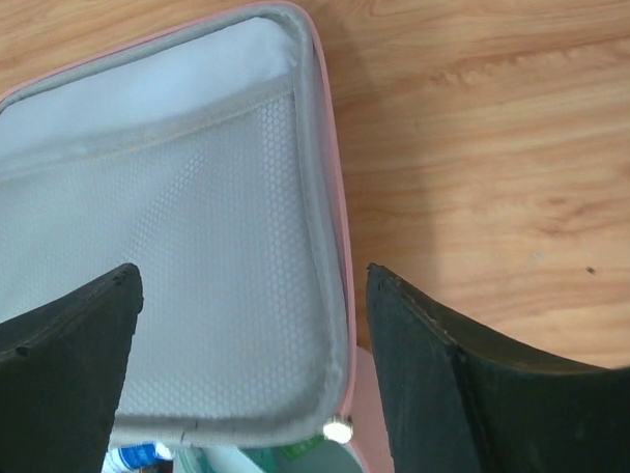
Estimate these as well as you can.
[INFO] the case left/right of gripper: left
[INFO] gripper advance to level with the case: 3.8 in
